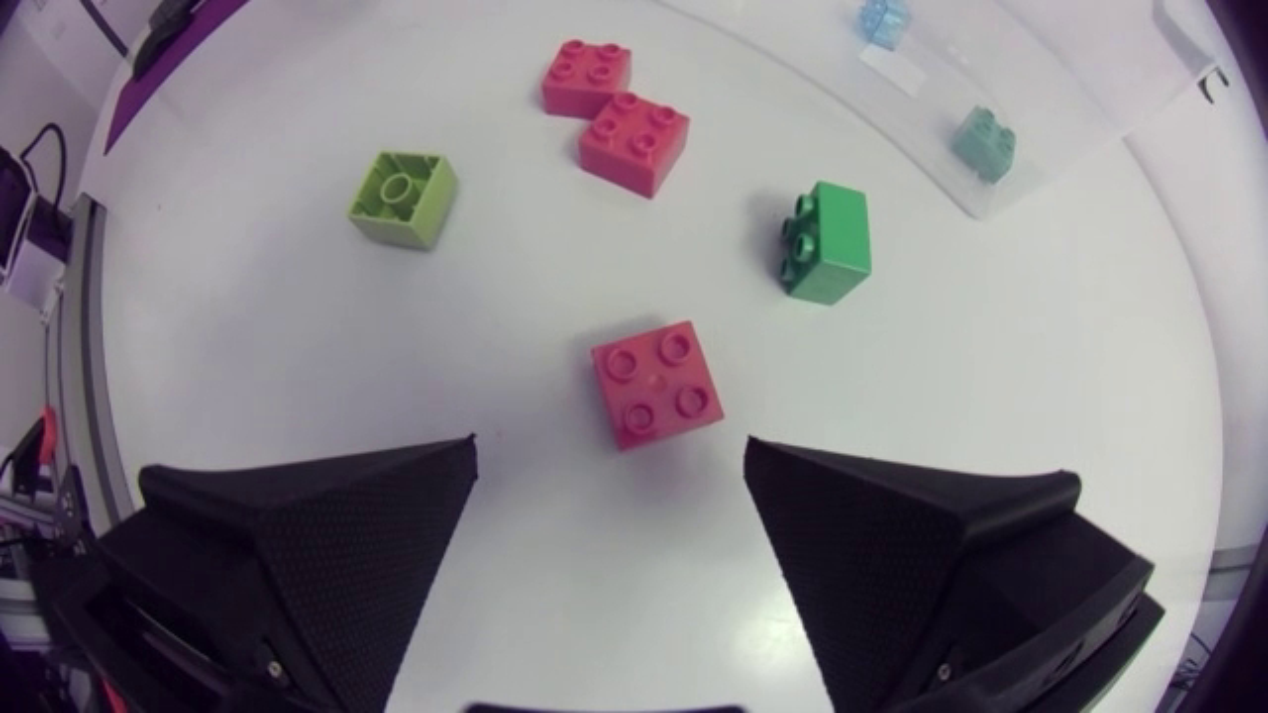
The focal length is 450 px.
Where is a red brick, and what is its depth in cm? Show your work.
Location: (654, 387)
Edges: (602, 401), (706, 368)
Span in pixels = √((706 − 602)² + (401 − 368)²) = 109 px
Physical span ≈ 3.2 cm
Distance from the camera = focal length × physical span ÷ span in pixels = 450 × 3.2 ÷ 109 = 13.2 cm
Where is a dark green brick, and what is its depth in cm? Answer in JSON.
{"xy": [829, 242], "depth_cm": 12.8}
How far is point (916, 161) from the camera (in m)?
0.176
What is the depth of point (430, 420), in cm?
14.5
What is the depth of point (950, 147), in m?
0.180
